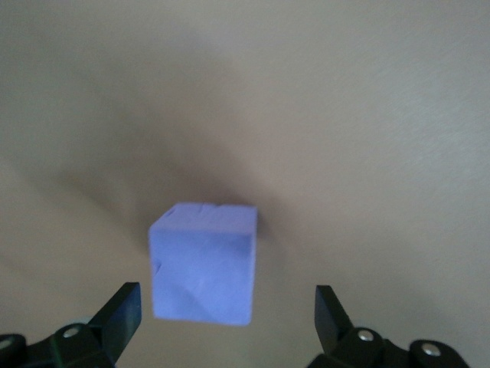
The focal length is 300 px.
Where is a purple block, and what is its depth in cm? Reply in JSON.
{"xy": [201, 241], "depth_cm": 16.5}
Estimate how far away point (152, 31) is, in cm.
19.2
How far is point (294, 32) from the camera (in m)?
0.181
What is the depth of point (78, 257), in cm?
25.8
